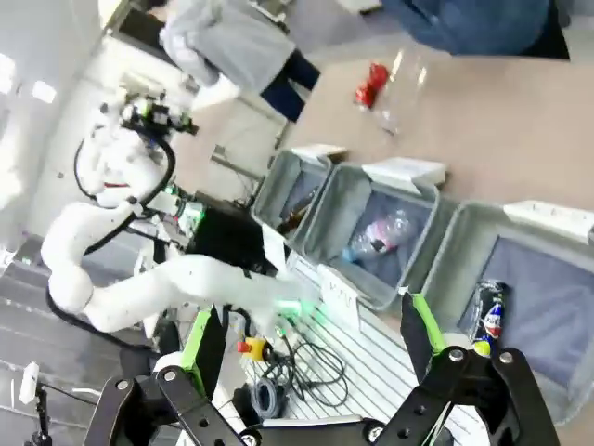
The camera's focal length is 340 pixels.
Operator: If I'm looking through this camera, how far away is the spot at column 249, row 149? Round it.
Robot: around 3.03 m
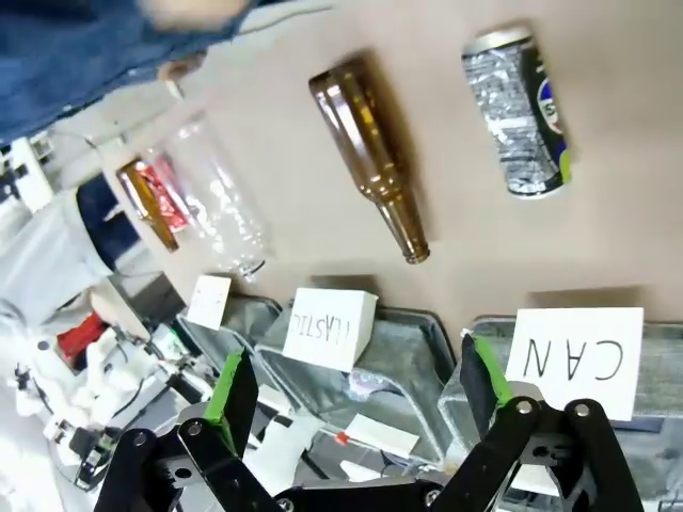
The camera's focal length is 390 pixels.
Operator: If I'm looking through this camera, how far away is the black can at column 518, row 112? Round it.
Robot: around 0.22 m
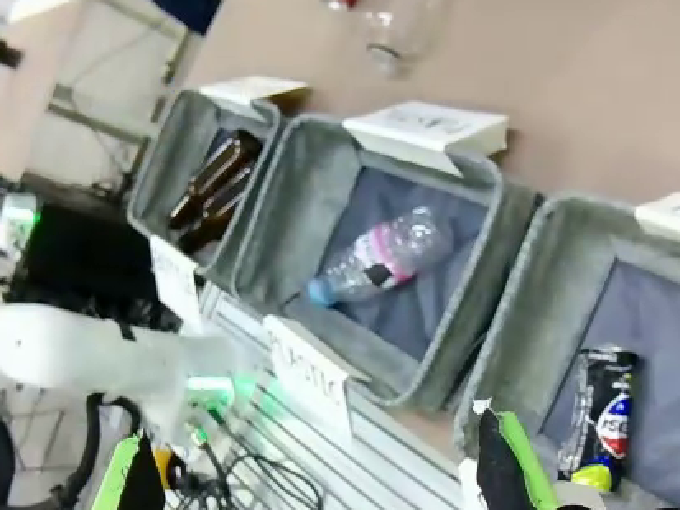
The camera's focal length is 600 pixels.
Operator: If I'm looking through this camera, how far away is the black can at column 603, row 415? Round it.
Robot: around 0.41 m
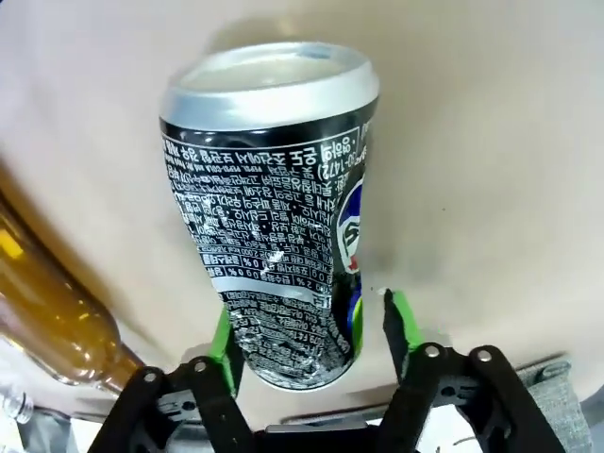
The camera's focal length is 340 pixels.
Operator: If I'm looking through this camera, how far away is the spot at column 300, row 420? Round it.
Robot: around 0.28 m
